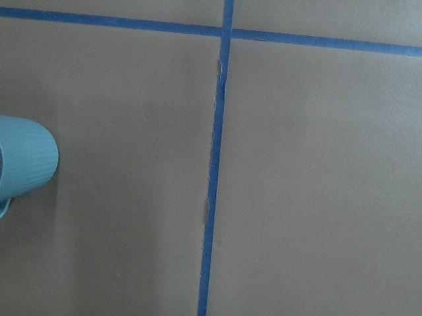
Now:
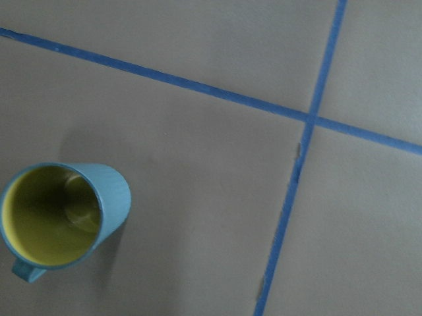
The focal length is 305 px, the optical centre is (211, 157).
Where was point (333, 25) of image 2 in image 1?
out of view
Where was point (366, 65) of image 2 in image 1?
out of view
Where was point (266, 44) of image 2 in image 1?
out of view
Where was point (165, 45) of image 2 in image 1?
out of view
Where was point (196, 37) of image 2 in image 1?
out of view
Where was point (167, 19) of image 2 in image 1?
out of view
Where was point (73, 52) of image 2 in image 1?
out of view
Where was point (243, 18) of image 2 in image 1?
out of view
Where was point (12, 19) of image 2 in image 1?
out of view
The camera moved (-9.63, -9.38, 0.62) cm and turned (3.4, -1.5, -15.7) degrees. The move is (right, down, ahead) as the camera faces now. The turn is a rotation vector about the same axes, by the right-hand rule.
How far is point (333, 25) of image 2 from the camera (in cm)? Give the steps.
Same point in image 1: out of view, so can't triangulate
Depth ≈ 32.5 cm
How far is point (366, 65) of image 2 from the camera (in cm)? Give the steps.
Same point in image 1: out of view, so can't triangulate
Depth ≈ 32.5 cm
